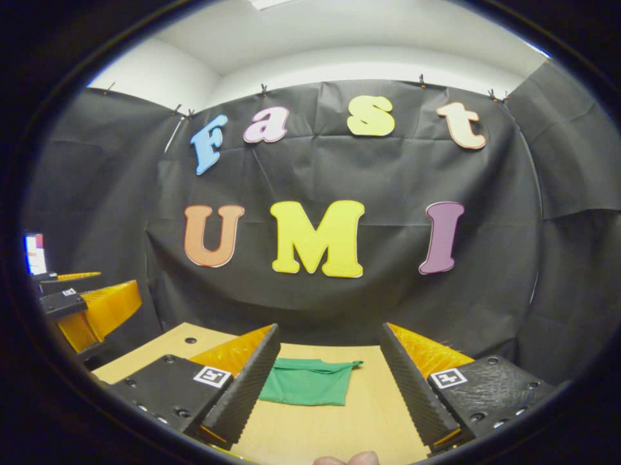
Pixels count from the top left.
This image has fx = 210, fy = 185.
1. ok so the spot at (254, 318) and the spot at (341, 359), which one is further away from the camera in this shot
The spot at (254, 318)
2. Measure the straight-line distance from the spot at (322, 162) to the spot at (280, 137).
Roughly 225 millimetres
3. Looking at this photo, is the spot at (322, 162) or the spot at (375, 391) farther from where the picture was taken?
The spot at (322, 162)
4. What's the range from the camera to the spot at (280, 137)?
Roughly 769 millimetres
